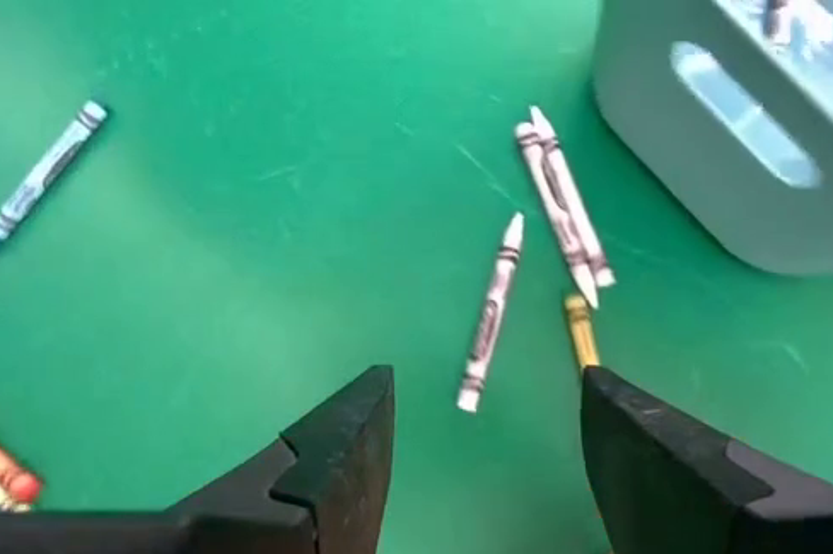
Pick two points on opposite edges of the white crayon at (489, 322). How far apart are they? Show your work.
Physical size ≈ 9.4 cm
Opposite edges: (465, 410), (521, 213)
Size in pixels = √((521 − 465)² + (410 − 213)²) = 205 px
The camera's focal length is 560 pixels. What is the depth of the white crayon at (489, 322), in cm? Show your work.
Depth = focal length × physical size / size in pixels = 560 × 9.4 / 205 = 25.7 cm
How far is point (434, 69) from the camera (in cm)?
27.4
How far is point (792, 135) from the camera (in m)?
0.16
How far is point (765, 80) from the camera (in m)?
0.16
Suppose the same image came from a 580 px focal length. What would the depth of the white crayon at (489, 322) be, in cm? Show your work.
Depth = focal length × physical size / size in pixels = 580 × 9.4 / 205 = 26.6 cm
